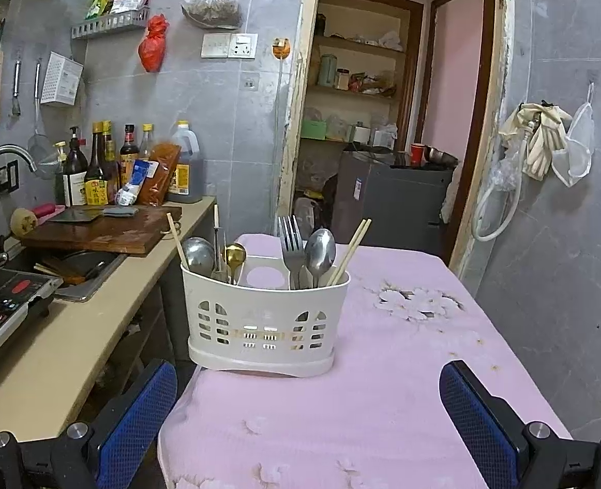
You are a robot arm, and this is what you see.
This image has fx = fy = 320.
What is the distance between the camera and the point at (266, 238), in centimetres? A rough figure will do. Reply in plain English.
The point at (266, 238) has a depth from the camera of 71cm.
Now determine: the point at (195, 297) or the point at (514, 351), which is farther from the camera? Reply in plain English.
Given the point at (195, 297) and the point at (514, 351), the farther one from the lens is the point at (514, 351).
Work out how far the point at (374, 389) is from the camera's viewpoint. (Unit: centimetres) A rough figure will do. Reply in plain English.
In this image, the depth of the point at (374, 389) is roughly 35cm.
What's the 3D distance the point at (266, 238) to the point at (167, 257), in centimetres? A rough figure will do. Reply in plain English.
The point at (266, 238) and the point at (167, 257) sit about 22cm from each other.
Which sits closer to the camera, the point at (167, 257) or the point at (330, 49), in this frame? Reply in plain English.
Of the point at (167, 257) and the point at (330, 49), nearest the camera position is the point at (167, 257).
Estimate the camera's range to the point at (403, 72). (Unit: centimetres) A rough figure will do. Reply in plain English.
The point at (403, 72) is at a depth of 198cm.
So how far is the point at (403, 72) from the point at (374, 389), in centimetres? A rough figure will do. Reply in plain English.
The straight-line distance between the point at (403, 72) and the point at (374, 389) is 226cm.
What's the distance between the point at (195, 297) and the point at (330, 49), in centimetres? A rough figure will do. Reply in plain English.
The distance separating the point at (195, 297) and the point at (330, 49) is roughly 227cm.
